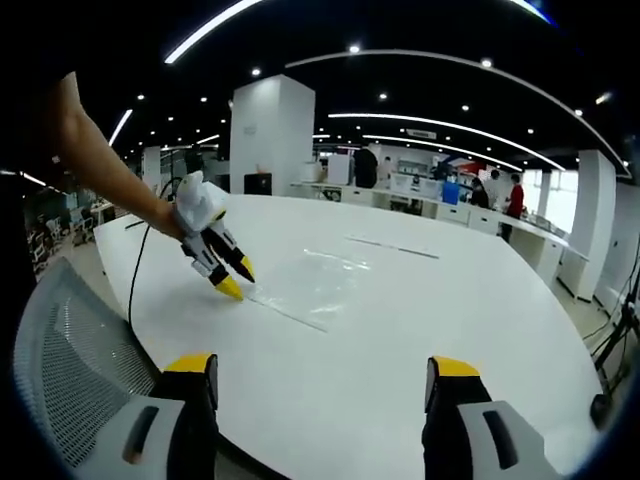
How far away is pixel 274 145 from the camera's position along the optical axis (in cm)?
219.8

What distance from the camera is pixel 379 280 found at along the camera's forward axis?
1.360 ft

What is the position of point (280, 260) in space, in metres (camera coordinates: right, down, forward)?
(-0.092, 0.014, 0.480)

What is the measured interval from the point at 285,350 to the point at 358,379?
0.316 ft

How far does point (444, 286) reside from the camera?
1.294ft

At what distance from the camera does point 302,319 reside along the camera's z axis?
300 mm

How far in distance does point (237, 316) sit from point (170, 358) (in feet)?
0.408

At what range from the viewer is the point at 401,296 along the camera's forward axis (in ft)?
1.189

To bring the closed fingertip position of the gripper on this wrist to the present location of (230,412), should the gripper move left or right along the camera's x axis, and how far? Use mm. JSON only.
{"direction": "left", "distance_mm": 101}

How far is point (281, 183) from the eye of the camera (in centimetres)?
246.5

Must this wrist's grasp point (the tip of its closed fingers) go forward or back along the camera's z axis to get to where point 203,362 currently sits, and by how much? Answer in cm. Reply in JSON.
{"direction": "back", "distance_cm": 4.2}

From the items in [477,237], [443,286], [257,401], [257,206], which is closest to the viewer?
[257,401]

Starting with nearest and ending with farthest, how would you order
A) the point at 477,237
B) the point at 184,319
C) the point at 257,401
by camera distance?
the point at 257,401
the point at 184,319
the point at 477,237

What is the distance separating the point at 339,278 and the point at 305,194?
2502mm

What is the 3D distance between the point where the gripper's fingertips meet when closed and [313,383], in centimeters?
11.3

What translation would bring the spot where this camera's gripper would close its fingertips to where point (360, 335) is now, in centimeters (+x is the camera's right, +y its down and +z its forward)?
(4.4, 5.6, 14.4)

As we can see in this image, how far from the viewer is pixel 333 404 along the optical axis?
0.175m

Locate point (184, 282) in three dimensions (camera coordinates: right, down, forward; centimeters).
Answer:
(-27.6, 5.7, 36.3)

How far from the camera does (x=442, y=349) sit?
237 millimetres

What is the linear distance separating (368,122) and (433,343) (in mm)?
5611

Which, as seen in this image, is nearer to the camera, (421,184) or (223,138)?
(421,184)

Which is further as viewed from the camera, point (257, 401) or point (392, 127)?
point (392, 127)

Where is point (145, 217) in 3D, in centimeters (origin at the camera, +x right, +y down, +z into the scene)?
(-26.2, -5.6, 23.2)

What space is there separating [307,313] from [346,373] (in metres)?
0.121

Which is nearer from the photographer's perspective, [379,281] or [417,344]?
[417,344]

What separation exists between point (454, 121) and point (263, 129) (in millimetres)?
4240

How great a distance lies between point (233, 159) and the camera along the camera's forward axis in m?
2.413
